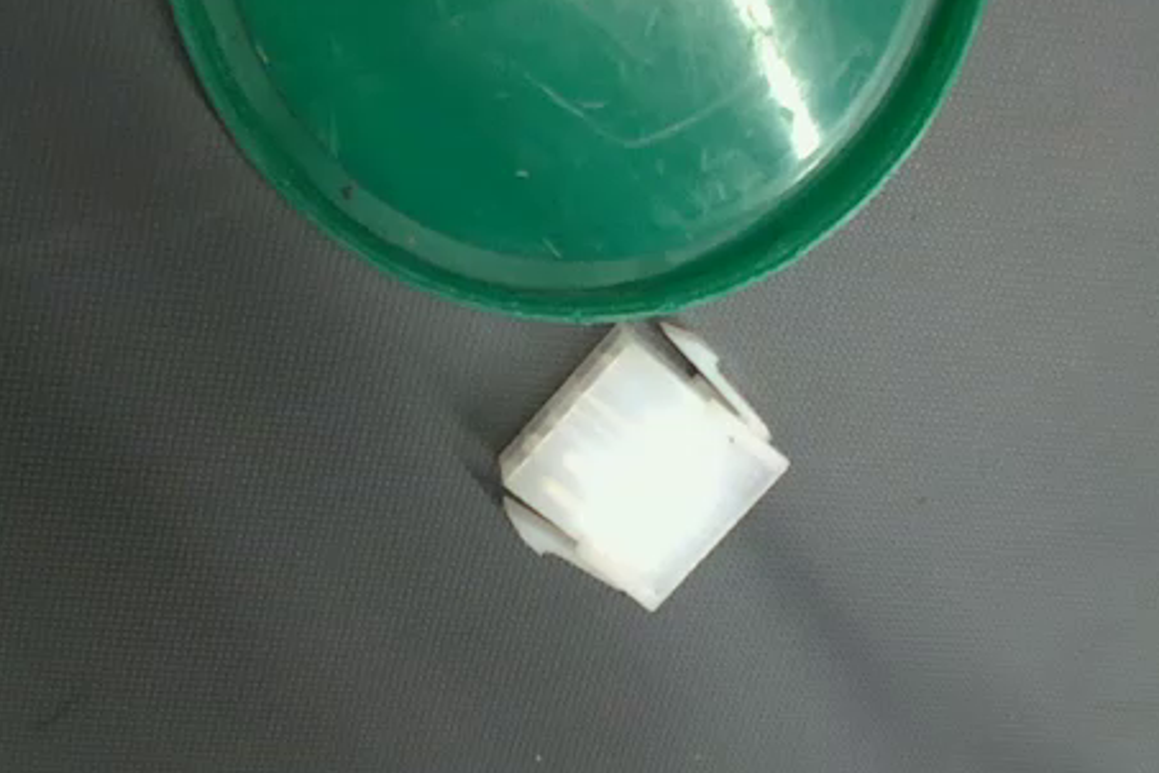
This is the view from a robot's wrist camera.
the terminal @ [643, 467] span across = 29 millimeters
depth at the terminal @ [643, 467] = 180 millimeters
